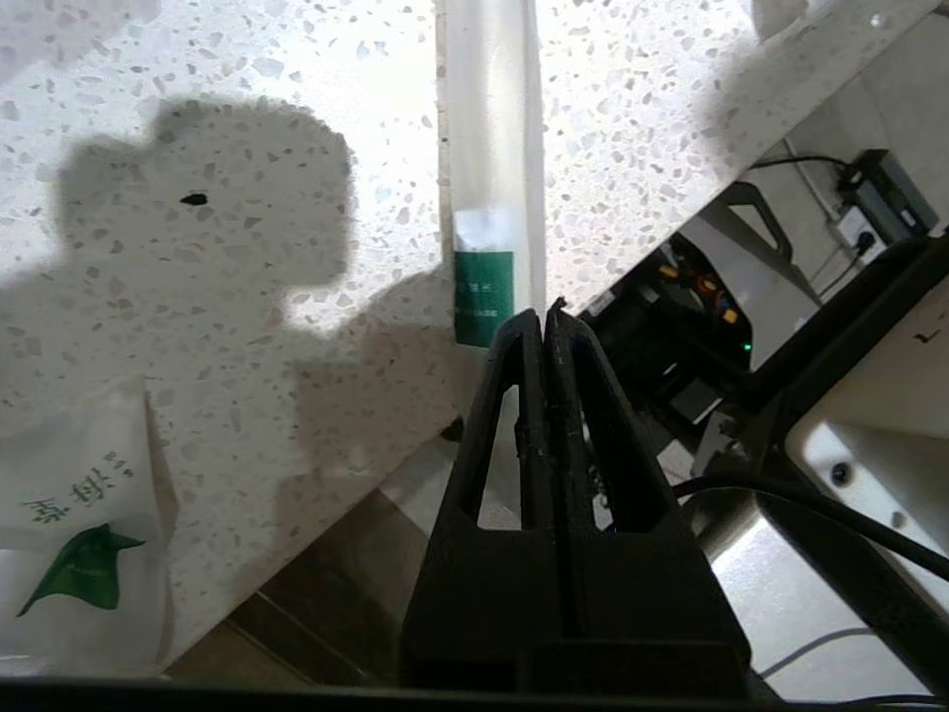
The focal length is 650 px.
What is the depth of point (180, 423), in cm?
19.1
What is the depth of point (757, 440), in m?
0.329
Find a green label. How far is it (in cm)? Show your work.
Location: (481, 268)
Edges: (484, 252), (484, 346)
Size in the image = 346 − 252 = 94 px
Actual size ≈ 2.7 cm
Distance = focal length × actual size ÷ size in the image = 650 × 2.7 ÷ 94 = 18.7 cm
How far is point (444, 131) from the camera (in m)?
0.188
